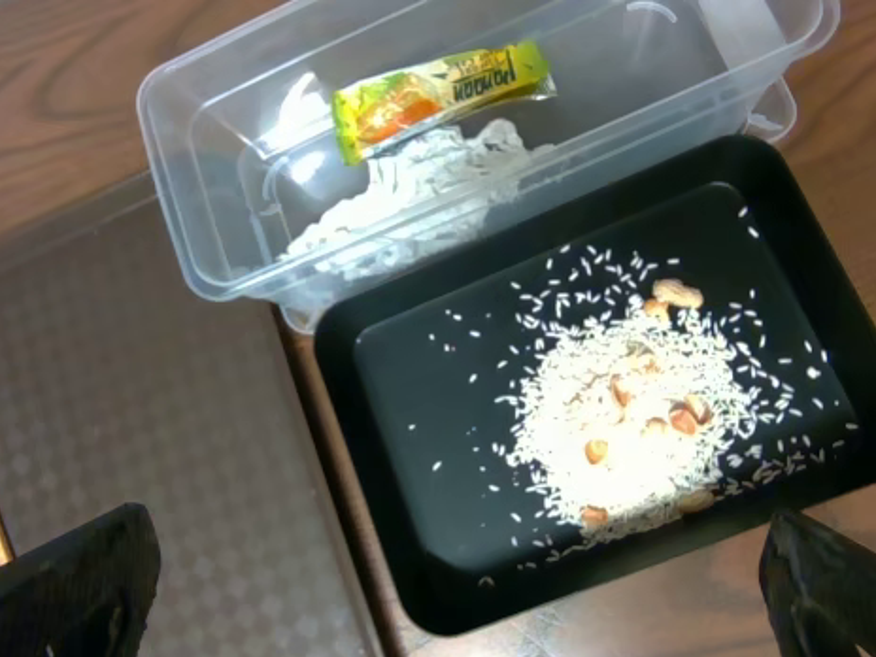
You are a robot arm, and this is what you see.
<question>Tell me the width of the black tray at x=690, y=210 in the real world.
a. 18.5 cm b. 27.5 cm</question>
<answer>b.</answer>
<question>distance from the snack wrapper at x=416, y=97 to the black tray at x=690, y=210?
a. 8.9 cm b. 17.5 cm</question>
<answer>b.</answer>
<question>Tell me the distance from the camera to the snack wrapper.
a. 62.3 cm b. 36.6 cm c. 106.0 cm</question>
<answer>b.</answer>
